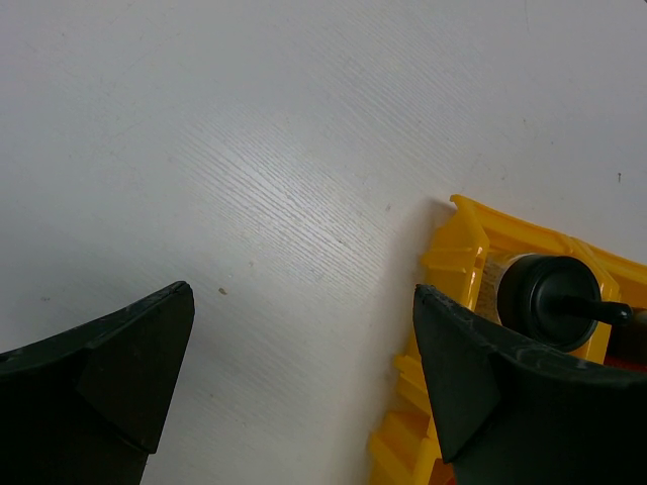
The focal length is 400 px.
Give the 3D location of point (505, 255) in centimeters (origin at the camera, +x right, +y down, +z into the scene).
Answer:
(13.5, 0.6, 28.1)

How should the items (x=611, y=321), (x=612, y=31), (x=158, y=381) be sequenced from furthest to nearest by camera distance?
(x=612, y=31) > (x=611, y=321) > (x=158, y=381)

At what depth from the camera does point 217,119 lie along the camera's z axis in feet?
0.995

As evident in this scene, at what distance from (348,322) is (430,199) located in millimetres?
129

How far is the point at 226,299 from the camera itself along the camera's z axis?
0.305 meters

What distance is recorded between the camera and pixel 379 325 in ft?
1.101

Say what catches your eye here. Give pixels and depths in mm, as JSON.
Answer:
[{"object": "black-lidded jar", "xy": [551, 297], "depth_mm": 244}]

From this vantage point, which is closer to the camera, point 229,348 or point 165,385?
point 165,385

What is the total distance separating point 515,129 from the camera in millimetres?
371

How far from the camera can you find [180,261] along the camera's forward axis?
29.6cm

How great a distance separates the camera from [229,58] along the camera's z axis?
306 mm

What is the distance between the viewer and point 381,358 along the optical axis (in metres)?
0.336

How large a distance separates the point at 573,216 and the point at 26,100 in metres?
0.474

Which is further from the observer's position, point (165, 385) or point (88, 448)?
point (165, 385)

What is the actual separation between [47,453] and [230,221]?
24.2 cm

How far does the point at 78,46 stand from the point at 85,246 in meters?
0.142

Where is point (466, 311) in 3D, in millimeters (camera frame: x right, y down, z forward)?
(43, 19, 112)

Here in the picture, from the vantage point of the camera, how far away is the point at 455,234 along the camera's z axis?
0.308 meters
